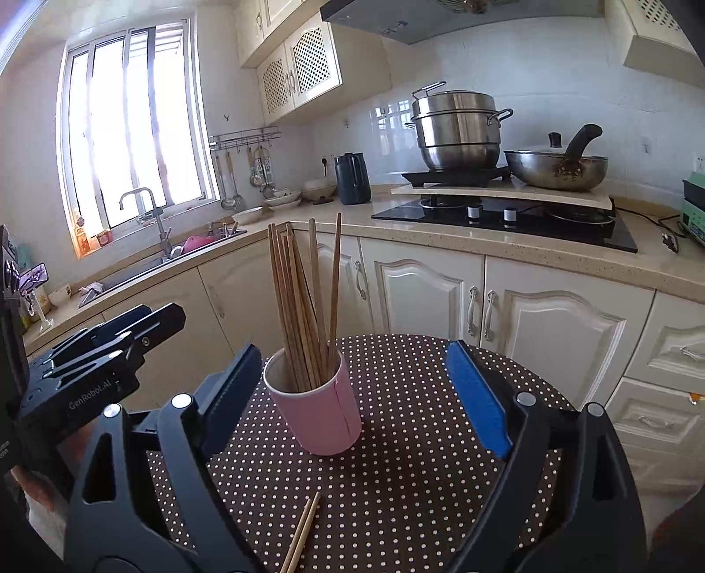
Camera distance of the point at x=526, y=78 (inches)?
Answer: Approx. 26.3 in
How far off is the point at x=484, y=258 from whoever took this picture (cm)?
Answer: Approx. 55.4 cm
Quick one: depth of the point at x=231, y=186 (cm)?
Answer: Approx. 142.6 cm
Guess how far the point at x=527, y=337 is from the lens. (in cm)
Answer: Approx. 53.1 cm
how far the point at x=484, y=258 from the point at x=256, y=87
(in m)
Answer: Approx. 1.661 m
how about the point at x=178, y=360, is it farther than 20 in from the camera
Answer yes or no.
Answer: Yes
